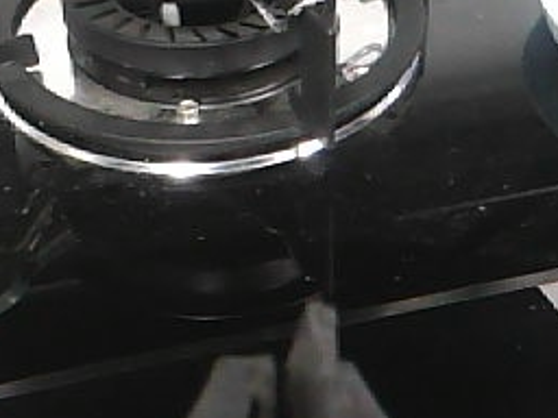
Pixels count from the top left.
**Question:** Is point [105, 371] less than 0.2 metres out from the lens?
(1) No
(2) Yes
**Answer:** 1

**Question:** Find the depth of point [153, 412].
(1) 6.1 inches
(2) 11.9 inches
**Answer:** 2

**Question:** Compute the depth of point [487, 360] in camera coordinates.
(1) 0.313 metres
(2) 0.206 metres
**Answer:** 1

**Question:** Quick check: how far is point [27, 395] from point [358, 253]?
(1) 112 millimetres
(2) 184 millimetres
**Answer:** 1

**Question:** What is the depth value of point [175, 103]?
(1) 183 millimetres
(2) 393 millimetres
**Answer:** 2

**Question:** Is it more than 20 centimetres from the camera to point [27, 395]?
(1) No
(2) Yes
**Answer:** 2

